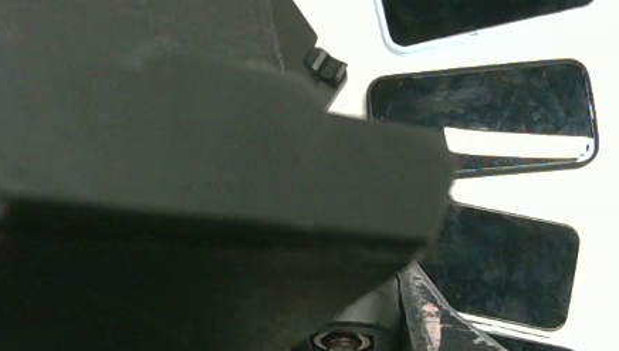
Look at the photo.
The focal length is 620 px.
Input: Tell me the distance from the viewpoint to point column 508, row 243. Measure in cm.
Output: 38.7 cm.
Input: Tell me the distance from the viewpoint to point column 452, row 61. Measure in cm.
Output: 42.3 cm.
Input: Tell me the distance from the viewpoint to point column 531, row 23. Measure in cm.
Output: 41.9 cm.
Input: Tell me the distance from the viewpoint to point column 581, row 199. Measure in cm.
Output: 39.3 cm.
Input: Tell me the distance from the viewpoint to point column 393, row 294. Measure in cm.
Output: 11.0 cm.
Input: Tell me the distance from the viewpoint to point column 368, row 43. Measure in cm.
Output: 43.9 cm.
